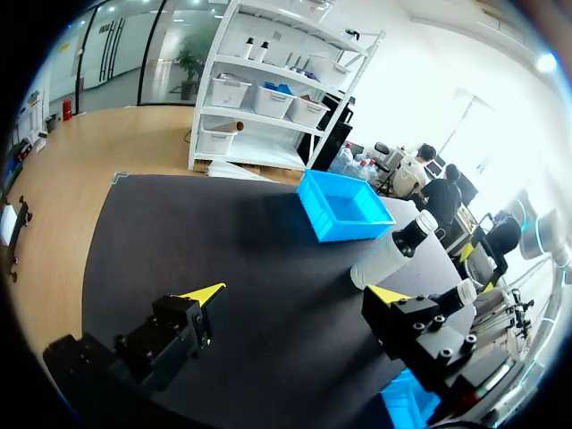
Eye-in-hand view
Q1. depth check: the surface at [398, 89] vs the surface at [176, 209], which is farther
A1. surface at [398, 89]

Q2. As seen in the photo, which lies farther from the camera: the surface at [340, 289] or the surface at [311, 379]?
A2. surface at [340, 289]

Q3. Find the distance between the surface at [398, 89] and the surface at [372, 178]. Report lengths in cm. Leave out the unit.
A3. 129.4

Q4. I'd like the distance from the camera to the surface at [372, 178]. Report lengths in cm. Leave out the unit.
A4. 194.9

